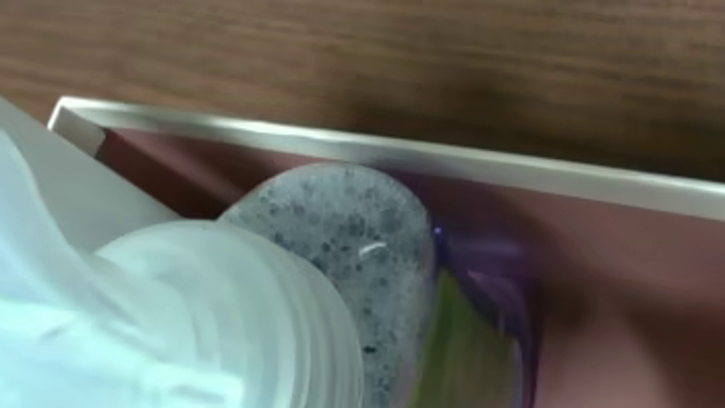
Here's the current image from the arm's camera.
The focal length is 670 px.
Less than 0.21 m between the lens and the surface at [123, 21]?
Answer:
no
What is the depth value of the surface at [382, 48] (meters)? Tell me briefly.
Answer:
Looking through the camera, the surface at [382, 48] is about 0.248 m away.
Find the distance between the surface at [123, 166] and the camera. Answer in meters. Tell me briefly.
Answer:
The surface at [123, 166] lies at roughly 0.165 m from the camera.
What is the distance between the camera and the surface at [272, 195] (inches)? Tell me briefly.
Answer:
The distance from the camera to the surface at [272, 195] is 5.0 in.
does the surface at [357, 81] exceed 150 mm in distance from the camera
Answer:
yes
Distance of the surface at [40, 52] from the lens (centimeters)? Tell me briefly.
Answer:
From the viewpoint of this photo, the surface at [40, 52] is 32.9 cm away.
